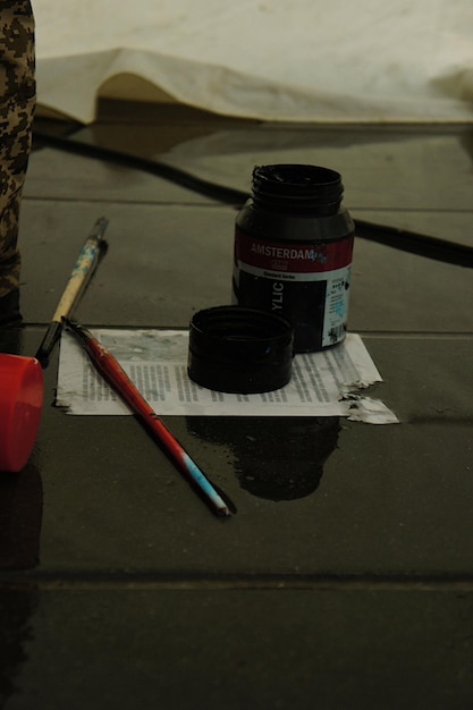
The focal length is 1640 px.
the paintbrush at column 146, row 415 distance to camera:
41.9 in.
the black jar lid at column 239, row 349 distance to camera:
43.2 in.
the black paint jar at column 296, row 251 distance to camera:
45.2 in.
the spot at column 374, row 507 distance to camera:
38.9 in.
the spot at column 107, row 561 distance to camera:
36.5 in.
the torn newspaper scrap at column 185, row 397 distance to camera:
43.6 in.
